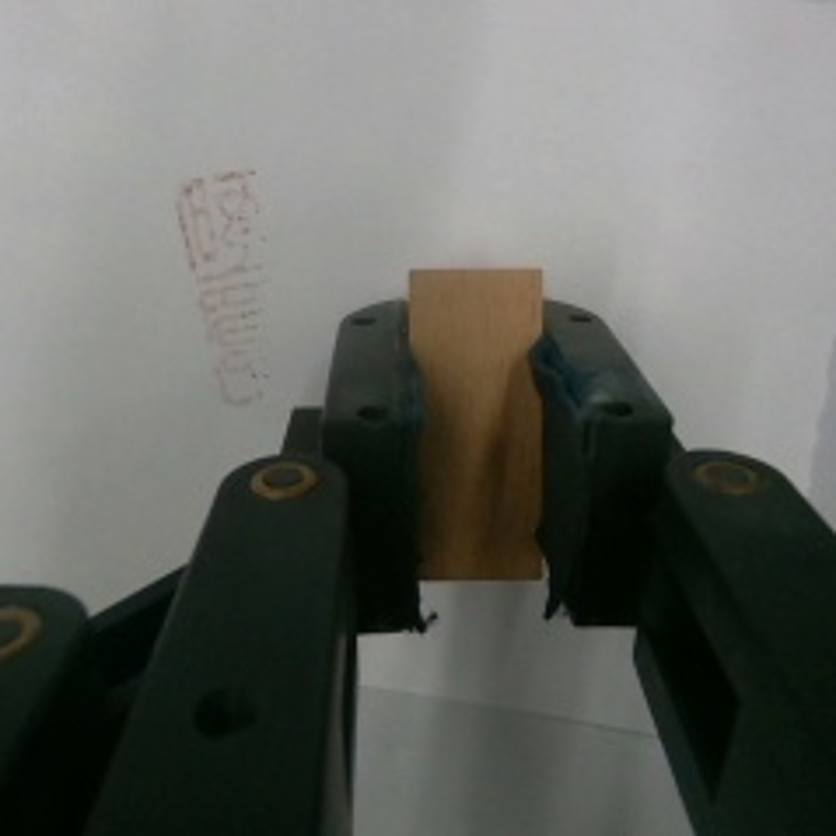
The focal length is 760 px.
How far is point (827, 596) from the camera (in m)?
0.061
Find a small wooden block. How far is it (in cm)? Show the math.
Pixel: (473, 323)
Opposite edges: (475, 271), (475, 578)
Apparent size = 578 - 271 = 307 px
Real size ≈ 4.0 cm
Distance from the camera = focal length * real size / apparent size = 760 * 4.0 / 307 = 9.9 cm
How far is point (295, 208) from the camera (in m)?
0.104
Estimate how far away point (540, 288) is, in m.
0.094
